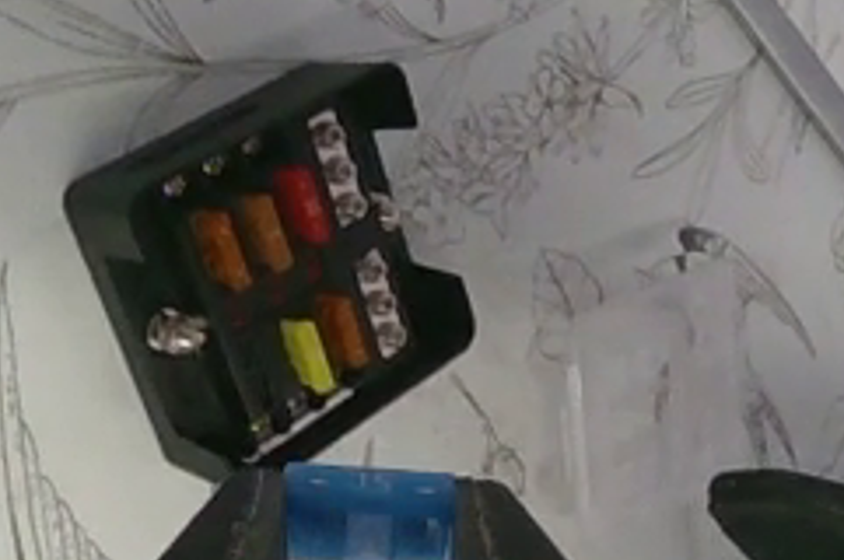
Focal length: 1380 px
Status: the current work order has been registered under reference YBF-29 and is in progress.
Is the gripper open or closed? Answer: Closed on an object
camera to the object at x=807, y=78 distance pls Answer: 51.8 centimeters
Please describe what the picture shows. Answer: A gripper holds a translucent blue fuse near an open black fuse box containing several coloured fuses, on a pale surface with a botanical pattern.
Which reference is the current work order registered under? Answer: The current work order is registered under reference YBF-29.
Not the length, the width: how wide is the fuse box at x=271, y=271? Answer: 8.4 centimeters
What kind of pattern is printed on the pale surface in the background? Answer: Line-drawn plants and birds
